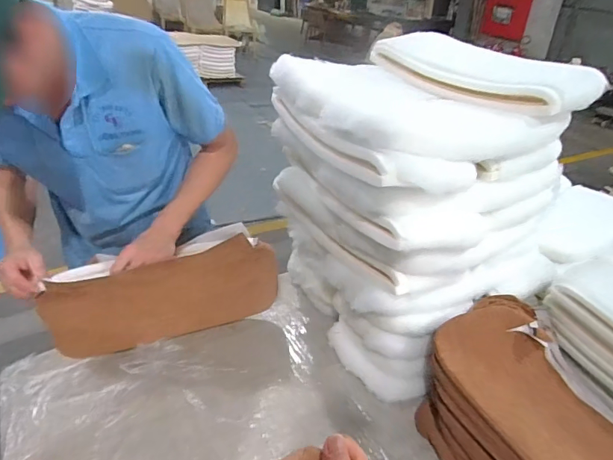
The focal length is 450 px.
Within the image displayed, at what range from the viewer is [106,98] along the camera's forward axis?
0.847 m

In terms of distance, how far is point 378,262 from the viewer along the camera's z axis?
772 mm

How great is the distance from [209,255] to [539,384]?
2.232ft

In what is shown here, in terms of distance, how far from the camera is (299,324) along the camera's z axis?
108.5cm

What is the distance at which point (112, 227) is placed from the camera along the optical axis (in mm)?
988

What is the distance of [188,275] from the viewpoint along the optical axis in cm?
93.1

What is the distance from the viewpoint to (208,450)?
0.796m

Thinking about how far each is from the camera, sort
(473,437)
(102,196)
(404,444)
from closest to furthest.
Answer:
(473,437)
(404,444)
(102,196)

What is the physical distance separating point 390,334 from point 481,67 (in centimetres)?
55.9

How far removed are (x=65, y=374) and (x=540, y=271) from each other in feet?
3.297

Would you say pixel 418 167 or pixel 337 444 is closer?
pixel 337 444

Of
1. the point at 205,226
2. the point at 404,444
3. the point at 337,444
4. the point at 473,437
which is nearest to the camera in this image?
the point at 337,444

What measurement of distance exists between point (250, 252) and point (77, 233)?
1.340ft

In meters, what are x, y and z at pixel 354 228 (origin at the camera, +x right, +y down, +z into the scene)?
(0.087, -0.002, 0.797)

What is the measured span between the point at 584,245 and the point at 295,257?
0.868 m

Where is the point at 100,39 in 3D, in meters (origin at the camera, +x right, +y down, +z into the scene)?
(-0.349, -0.326, 0.795)

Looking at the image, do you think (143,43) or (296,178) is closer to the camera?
(143,43)

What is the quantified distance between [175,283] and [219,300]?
0.342 ft

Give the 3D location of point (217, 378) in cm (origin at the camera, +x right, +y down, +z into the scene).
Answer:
(-17.7, 29.9, 92.0)

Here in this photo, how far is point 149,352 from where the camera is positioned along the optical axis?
986mm

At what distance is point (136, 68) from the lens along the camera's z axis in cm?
83.4

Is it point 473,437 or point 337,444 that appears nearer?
point 337,444

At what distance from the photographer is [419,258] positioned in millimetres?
713
